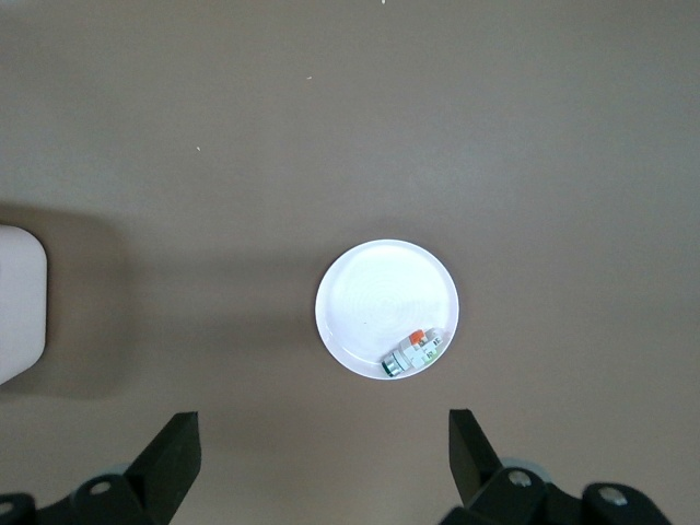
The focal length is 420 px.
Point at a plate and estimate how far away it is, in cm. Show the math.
Pixel: (387, 289)
Edge pixels: (315, 309), (458, 309)
Size in pixels = 458 - 315 = 143 px
Real size ≈ 18.4 cm
Depth = focal length × real size / size in pixels = 420 × 18.4 / 143 = 54.0 cm
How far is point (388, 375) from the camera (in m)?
0.55
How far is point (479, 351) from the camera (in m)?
0.56
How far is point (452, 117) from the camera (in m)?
0.53
